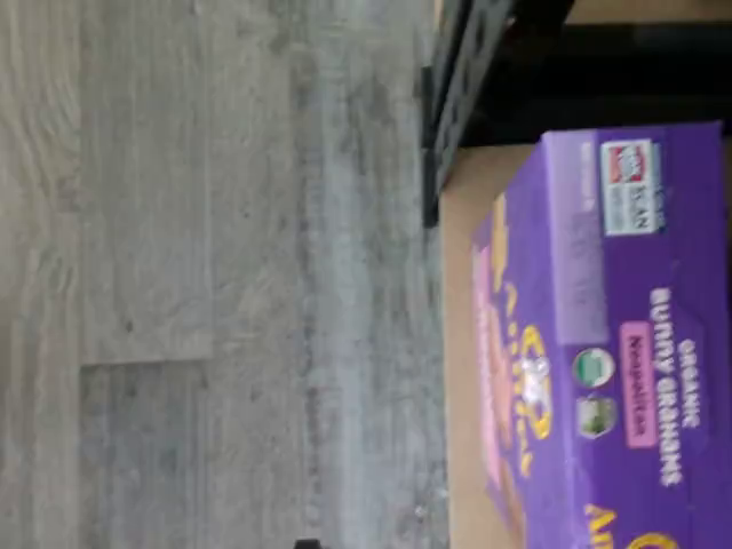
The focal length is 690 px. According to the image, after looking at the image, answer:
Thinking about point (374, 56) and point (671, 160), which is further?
point (374, 56)

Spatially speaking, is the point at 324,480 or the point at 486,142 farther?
the point at 324,480

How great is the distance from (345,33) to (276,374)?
0.236 m

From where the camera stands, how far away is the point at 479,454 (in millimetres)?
377

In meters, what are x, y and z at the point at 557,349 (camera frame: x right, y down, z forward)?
(0.048, 0.017, 0.184)

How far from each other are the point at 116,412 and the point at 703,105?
38.3cm

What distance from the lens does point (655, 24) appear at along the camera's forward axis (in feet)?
1.100

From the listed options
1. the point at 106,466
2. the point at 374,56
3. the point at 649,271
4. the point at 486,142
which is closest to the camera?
the point at 649,271

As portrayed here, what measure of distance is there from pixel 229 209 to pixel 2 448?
210 millimetres

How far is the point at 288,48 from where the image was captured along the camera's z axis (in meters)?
0.472

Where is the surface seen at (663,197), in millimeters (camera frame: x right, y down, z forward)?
(76, -24, 183)

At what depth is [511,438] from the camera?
26.0 cm

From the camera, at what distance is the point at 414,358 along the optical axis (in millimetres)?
452

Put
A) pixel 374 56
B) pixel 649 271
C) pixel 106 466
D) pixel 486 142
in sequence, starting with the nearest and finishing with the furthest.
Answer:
pixel 649 271 < pixel 486 142 < pixel 106 466 < pixel 374 56

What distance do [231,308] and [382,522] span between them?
16.9 centimetres

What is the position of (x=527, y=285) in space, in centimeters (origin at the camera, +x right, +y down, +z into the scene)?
(4.7, 0.0, 21.5)

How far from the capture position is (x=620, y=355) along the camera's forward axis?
180 millimetres

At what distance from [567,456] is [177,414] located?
1.055 feet

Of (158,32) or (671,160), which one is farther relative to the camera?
(158,32)

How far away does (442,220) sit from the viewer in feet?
1.275

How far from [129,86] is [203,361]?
0.193 meters

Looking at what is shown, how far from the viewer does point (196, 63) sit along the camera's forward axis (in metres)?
0.470

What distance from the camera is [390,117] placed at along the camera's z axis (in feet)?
1.536
